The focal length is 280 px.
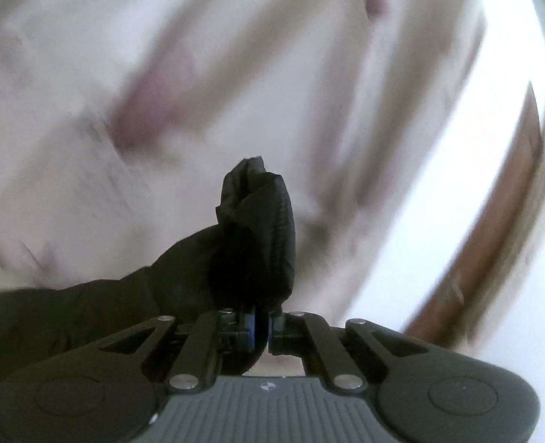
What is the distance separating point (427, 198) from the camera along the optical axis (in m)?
0.658

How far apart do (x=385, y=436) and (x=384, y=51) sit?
57.0 cm

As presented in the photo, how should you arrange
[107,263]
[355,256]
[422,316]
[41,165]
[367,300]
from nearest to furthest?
[41,165] < [107,263] < [355,256] < [367,300] < [422,316]

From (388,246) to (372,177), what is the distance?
0.284 metres

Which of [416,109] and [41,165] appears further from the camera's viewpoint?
[416,109]

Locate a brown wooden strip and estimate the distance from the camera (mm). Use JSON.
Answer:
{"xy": [496, 227], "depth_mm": 881}

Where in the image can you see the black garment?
[255,227]

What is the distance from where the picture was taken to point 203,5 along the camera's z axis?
248mm

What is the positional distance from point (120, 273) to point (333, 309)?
0.464 m

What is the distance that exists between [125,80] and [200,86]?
0.094 m

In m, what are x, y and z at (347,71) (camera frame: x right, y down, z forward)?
(0.127, -0.258, 0.417)

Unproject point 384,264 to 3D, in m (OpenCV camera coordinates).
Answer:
(0.293, 0.110, 0.686)

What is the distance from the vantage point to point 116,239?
1.214 feet

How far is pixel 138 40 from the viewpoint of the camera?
26.5cm

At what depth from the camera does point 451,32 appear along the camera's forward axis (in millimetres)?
375

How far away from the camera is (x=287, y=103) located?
1.307ft

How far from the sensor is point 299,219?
51.0 centimetres

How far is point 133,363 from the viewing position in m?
0.061

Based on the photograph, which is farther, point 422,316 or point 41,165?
point 422,316
